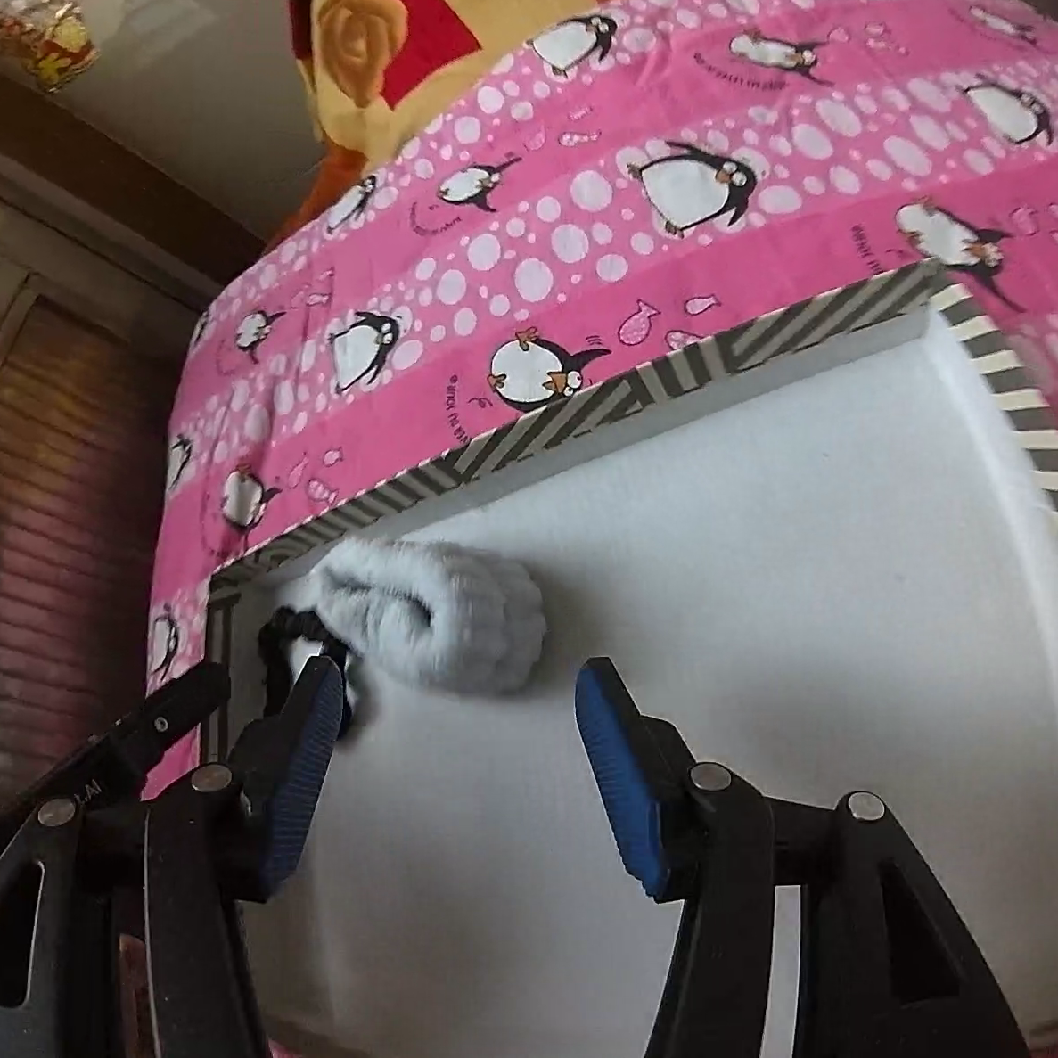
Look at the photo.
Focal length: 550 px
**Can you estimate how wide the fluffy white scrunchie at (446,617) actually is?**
4.3cm

